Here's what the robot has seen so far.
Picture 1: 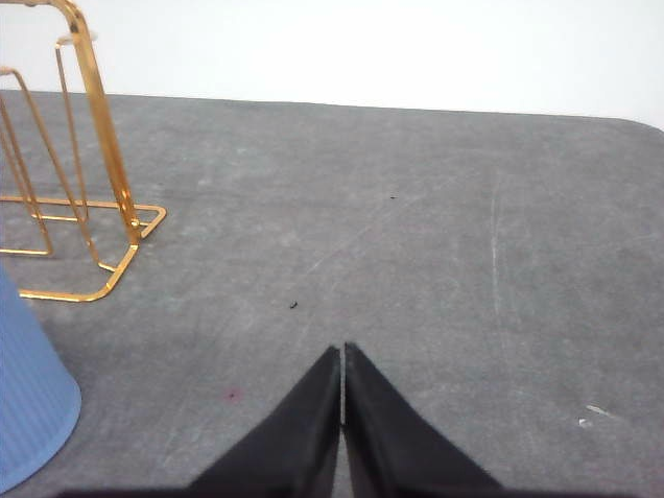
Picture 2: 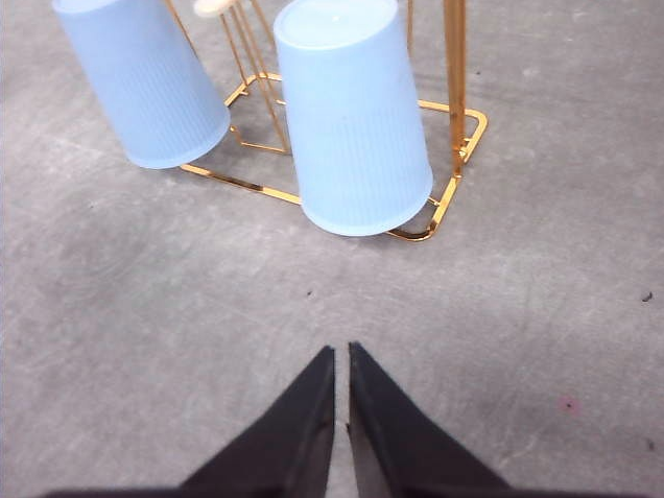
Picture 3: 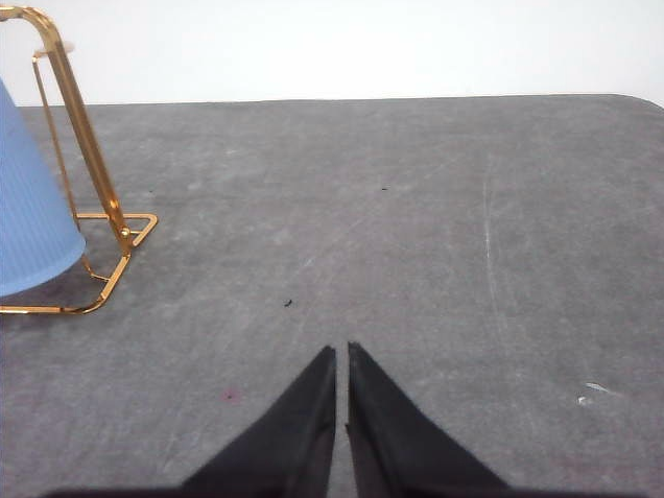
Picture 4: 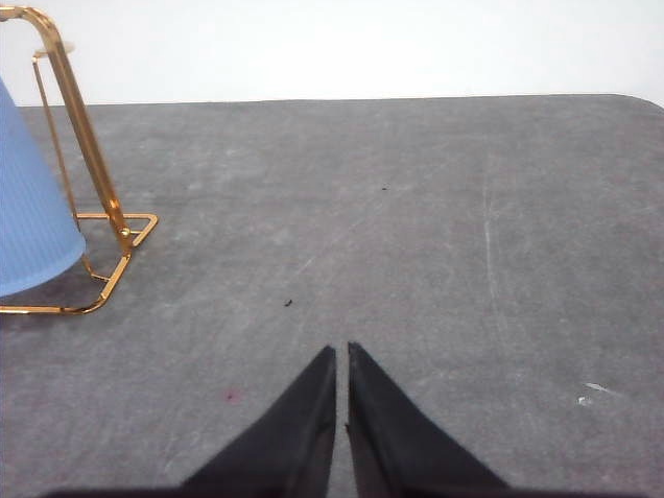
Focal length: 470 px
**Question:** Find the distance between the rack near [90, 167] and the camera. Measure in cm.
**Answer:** Approximately 32 cm

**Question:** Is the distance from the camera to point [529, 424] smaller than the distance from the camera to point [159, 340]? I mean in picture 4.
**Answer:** Yes

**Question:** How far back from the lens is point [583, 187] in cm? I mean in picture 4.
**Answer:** Approximately 43 cm

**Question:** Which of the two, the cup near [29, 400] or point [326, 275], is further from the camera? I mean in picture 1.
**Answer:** Point [326, 275]

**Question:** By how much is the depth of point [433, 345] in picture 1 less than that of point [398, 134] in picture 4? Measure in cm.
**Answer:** 28 cm

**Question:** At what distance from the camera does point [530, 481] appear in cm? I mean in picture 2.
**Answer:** Approximately 22 cm

